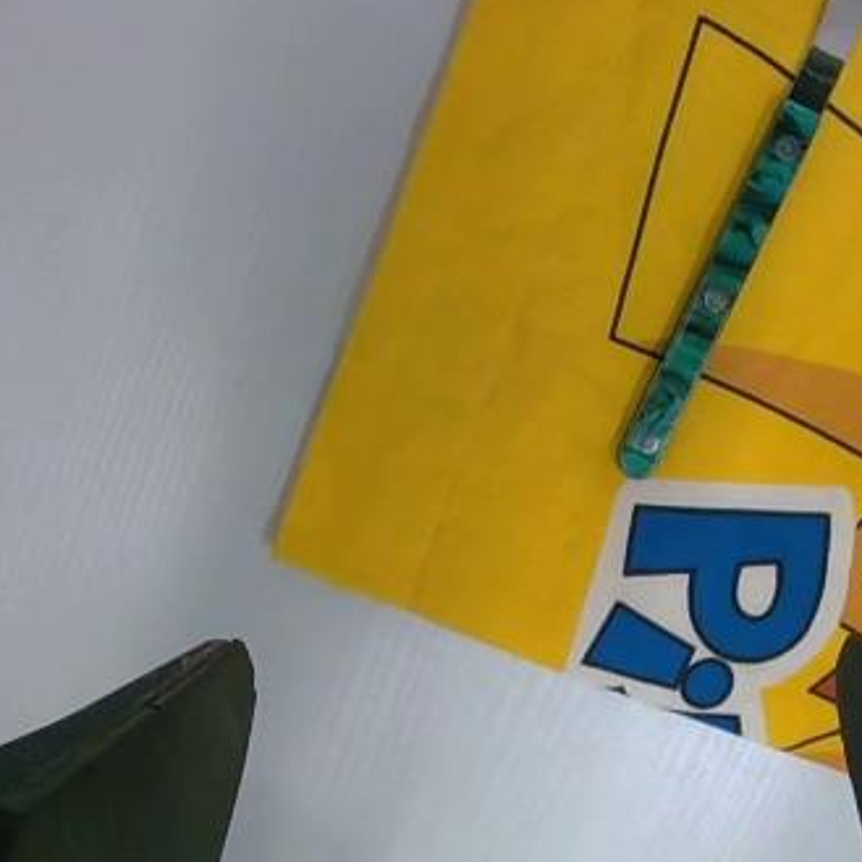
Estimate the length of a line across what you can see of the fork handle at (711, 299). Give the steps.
Physical span ≈ 13.2 cm
Opposite edges: (629, 476), (826, 53)
Span in pixels = √((826 − 629)² + (476 − 53)²) = 467 px
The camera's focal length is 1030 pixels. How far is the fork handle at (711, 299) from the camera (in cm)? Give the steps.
Distance = focal length × physical span / span in pixels = 1030 × 13.2 / 467 = 29.1 cm
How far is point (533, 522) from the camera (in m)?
0.316
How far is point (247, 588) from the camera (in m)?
0.316
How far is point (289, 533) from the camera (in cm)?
31.1
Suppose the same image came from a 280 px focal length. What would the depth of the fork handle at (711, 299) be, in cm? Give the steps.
Distance = focal length × physical span / span in pixels = 280 × 13.2 / 467 = 7.9 cm
